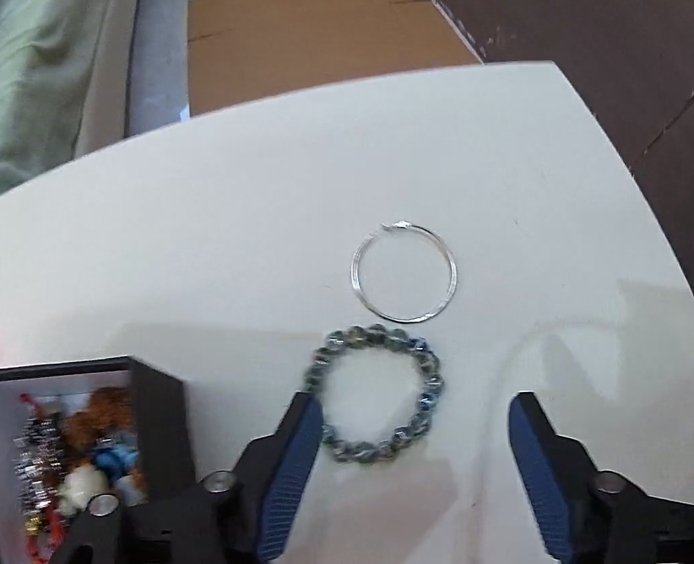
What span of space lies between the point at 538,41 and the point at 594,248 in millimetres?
707

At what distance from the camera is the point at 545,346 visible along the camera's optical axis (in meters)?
0.191

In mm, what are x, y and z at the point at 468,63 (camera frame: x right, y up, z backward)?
(276, 534, -884)

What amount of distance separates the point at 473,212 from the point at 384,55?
2.730ft

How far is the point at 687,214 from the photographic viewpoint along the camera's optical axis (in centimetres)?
47.3

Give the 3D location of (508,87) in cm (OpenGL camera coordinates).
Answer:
(10.9, 13.8, -25.4)

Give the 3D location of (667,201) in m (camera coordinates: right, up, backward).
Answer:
(0.500, 0.135, -0.509)

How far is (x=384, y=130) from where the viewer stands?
0.237m

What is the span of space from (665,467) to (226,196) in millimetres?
287

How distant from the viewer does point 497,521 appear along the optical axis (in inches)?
6.33

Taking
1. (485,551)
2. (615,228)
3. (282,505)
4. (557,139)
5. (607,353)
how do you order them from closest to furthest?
(282,505)
(485,551)
(607,353)
(615,228)
(557,139)

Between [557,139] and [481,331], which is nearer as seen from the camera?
[481,331]

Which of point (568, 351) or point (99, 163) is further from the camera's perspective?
point (99, 163)

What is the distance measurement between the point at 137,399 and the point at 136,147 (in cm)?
17.3

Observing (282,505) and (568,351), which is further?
(568,351)

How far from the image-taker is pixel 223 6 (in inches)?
38.06

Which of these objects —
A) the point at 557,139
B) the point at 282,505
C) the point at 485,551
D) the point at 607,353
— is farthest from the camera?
the point at 557,139

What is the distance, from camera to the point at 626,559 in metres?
0.045

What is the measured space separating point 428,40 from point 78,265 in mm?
986

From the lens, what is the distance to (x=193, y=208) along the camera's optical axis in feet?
0.711

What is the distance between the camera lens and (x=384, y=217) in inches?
8.52

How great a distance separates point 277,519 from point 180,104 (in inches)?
37.10

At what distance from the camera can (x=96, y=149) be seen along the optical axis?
50.5 centimetres
